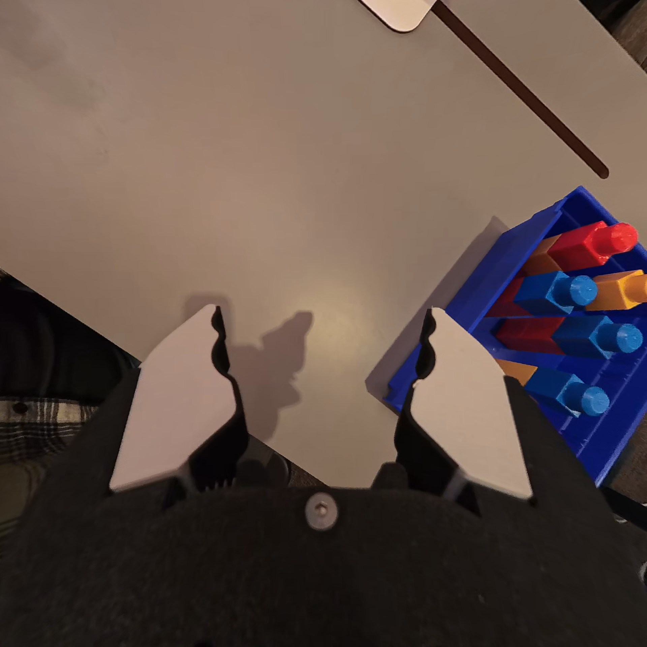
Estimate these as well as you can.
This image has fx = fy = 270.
which is deeper the point at <211, 258> or the point at <218, 371> The point at <211, 258> is further.
Compute the depth of the point at <577, 9> in camera coordinates. I'd say 390mm.
Work out how far the point at <136, 342> is from the camera's viewpoint. The camera is 311mm from the point at <136, 342>.
Depth to the point at <147, 64>, please. About 310mm from the camera.
How much is the distance from the point at <211, 258> to the point at <136, 342>? Looks like 128mm.
